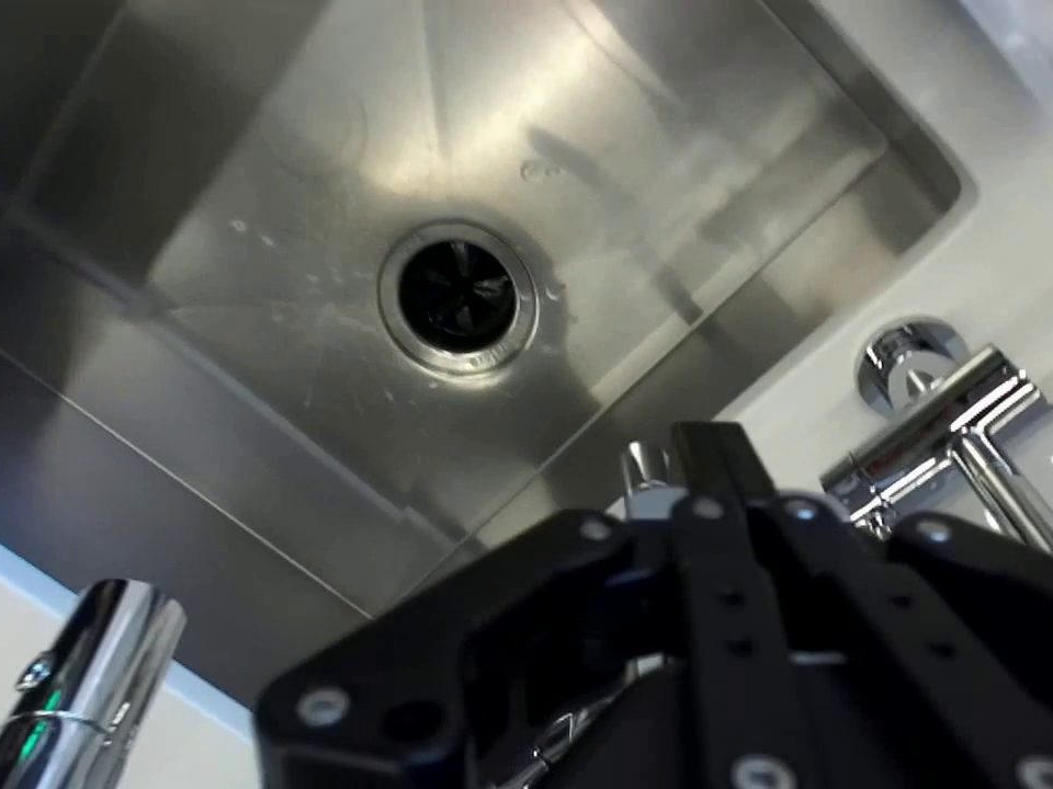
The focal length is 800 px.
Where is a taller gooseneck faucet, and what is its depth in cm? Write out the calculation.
Pixel: (87, 678)
Edge pixels: (25, 670), (140, 724)
Span in pixels = √((140 - 25)² + (724 - 670)²) = 127 px
True span ≈ 3.0 cm
Depth = focal length · true span / span in pixels = 800 · 3.0 / 127 = 18.9 cm
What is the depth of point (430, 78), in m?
0.523
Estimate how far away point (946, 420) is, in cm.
33.4
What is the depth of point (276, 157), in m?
0.554
